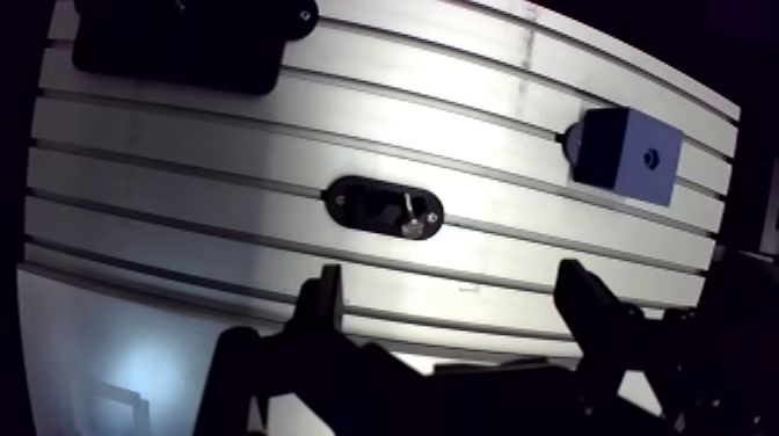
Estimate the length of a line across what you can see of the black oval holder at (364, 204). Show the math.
True size ~ 4.4 cm
Opposite edges: (377, 232), (387, 182)
Size in pixels = sqrt((387 - 377)**2 + (232 - 182)**2) = 51 px
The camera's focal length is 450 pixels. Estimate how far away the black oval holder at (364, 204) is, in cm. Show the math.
Depth = focal length * true size / size in pixels = 450 * 4.4 / 51 = 38.8 cm
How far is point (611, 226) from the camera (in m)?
0.422
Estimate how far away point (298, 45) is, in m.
0.359
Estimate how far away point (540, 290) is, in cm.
43.2
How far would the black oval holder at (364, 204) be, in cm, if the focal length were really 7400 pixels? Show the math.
Depth = focal length * true size / size in pixels = 7400 * 4.4 / 51 = 638.4 cm
